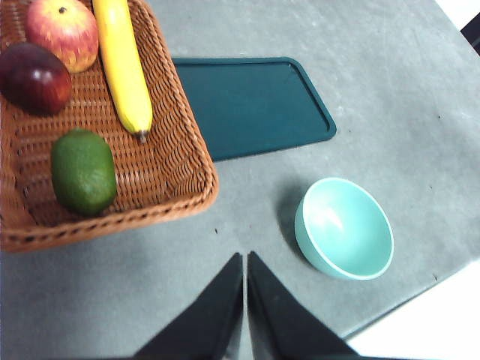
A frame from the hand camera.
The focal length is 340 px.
Compared with the fingertips, the banana seen at [118, 52] sits off to the side by 13.9 cm to the left.
Compared with the fingertips, the apple seen at [58, 25] sits off to the side by 18.4 cm to the left.
Compared with the fingertips, the brown wicker basket seen at [167, 181] sits off to the side by 8.6 cm to the left.
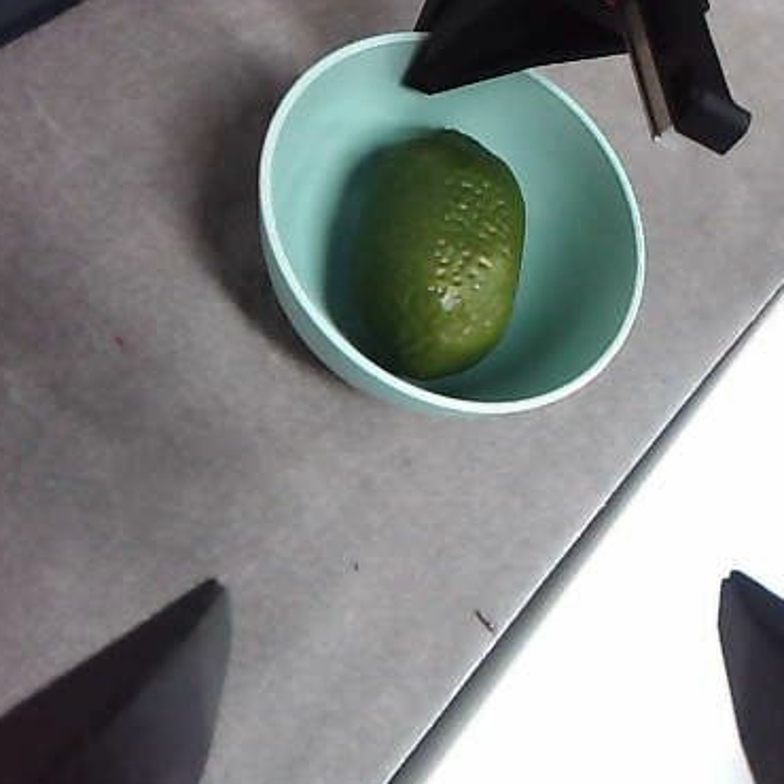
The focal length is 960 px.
Compared with the fingertips, the bowl seen at [346, 107] sits off to the side by 4.1 cm to the left.
